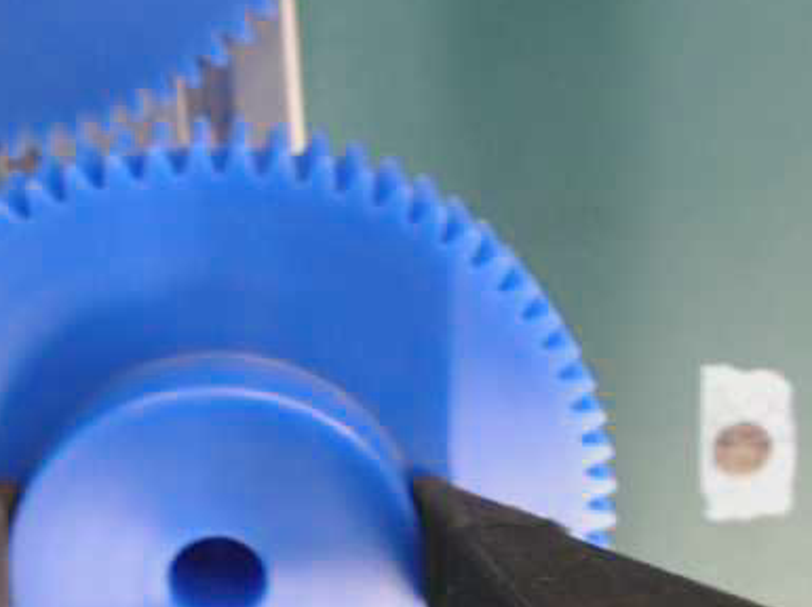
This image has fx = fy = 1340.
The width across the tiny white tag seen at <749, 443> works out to 2 centimeters.
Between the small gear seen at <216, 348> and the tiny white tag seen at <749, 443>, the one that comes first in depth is the small gear.
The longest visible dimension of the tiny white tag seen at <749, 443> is 3 centimeters.
